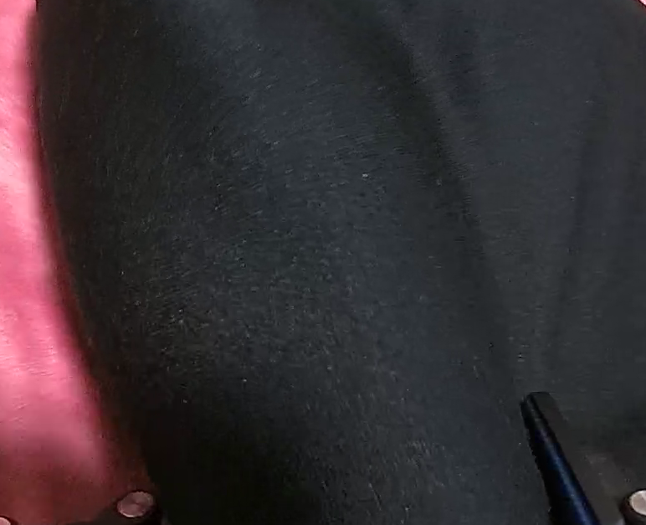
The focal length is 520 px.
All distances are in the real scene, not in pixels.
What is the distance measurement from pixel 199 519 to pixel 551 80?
178 mm

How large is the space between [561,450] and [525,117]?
0.382ft

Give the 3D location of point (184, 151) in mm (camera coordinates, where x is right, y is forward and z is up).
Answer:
(-25, 89, 20)

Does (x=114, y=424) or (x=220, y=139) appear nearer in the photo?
(x=220, y=139)

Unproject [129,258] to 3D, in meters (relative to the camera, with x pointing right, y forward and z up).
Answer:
(-0.035, 0.088, 0.001)

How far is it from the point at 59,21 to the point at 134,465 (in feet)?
0.375

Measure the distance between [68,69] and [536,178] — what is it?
0.139 meters

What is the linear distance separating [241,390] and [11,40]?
0.160 m

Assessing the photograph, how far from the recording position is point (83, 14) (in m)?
0.106

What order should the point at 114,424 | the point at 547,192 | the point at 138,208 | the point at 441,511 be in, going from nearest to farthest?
the point at 441,511
the point at 138,208
the point at 114,424
the point at 547,192

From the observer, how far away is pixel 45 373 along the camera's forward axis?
115 mm

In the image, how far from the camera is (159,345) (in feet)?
0.266

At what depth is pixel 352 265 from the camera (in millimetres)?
83

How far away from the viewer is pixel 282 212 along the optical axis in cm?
8.5

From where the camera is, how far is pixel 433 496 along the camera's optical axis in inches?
2.68

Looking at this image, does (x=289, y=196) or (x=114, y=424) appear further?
(x=114, y=424)

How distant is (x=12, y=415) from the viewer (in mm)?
107

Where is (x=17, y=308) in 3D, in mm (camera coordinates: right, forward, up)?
(-81, 119, -12)

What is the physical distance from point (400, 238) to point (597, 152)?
0.122 meters

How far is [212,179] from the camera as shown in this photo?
8.7 cm

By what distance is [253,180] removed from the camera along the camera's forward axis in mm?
86

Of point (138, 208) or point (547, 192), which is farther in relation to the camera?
point (547, 192)

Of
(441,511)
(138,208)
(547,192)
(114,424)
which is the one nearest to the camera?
(441,511)
